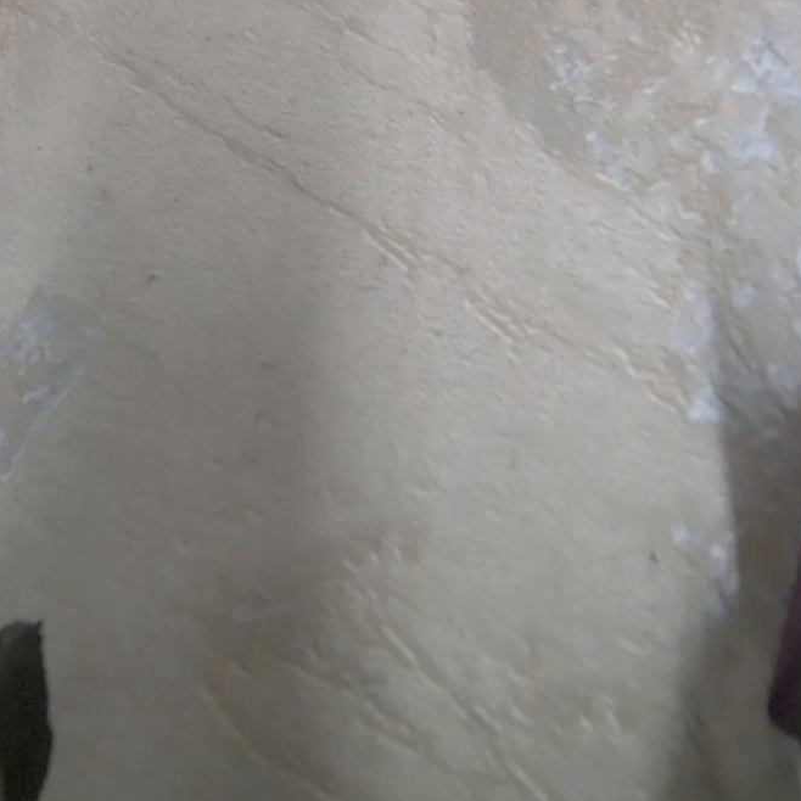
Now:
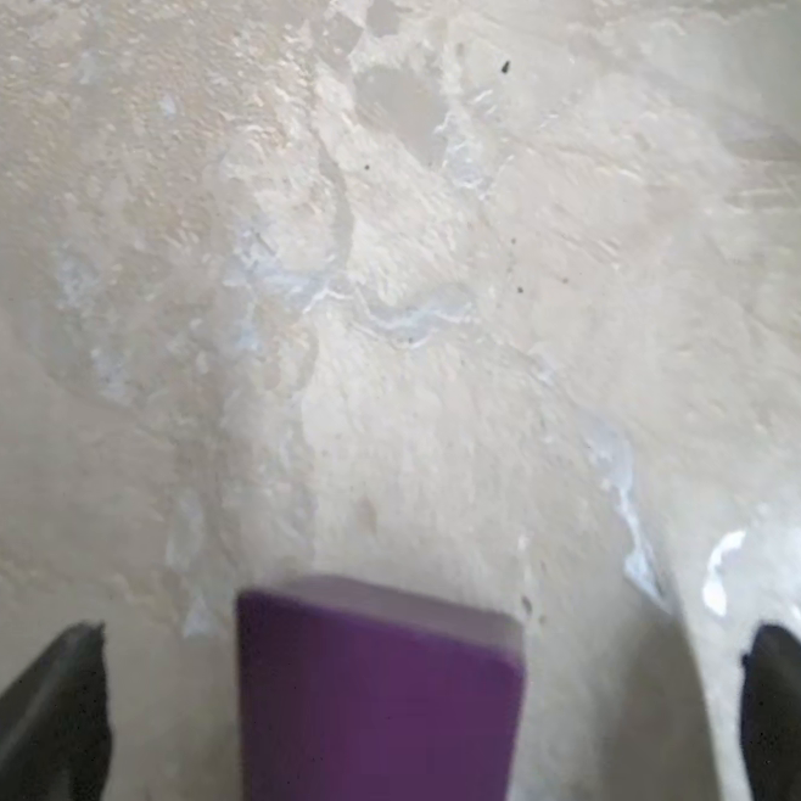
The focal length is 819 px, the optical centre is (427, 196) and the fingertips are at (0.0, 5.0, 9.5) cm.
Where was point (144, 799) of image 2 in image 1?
[648, 556]
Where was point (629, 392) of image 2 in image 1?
out of view
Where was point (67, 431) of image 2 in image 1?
[562, 206]
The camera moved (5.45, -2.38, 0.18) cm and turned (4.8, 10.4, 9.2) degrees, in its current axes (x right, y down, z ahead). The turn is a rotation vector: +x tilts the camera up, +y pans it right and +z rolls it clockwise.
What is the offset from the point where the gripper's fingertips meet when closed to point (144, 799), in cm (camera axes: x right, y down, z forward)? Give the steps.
Match in image 1: (648, 556)
Lens distortion: small
With the camera's turn undone = (648, 556) rotated by (-4.8, -10.4, -9.2) degrees = (560, 596)
Disparity in x = 560 - 144 = 416 px
Pixels from centre = 560 - 427 = 133 px
Depth = (focal length * move right - pixels from centre * move ahead) / disparity = (819 * 5.45 - 133 * 0.18) / 416 = (4463.55 - 23.94) / 416 = 4439.61 / 416 = 10.7 cm
Right of the camera: about -3.7 cm
Down from the camera: about 7.4 cm
Offset = (right, down, depth) - fingertips = (-3.7, 7.4, 10.7) - (0.0, 5.0, 9.5) = (-3.7, 2.4, 1.2) cm
Would the fingertips close on that exact spot? no
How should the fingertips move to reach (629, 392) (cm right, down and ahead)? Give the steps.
Match in image 1: out of view, so can't triangulate
Depth: about 12.0 cm
Right of the camera: about 3.0 cm
Down from the camera: about 2.7 cm
Offset = (right, down, depth) - fingertips = (3.0, 2.7, 12.0) - (0.0, 5.0, 9.5) = (3.0, -2.3, 2.5) cm
Would the fingertips close on that exact spot? no
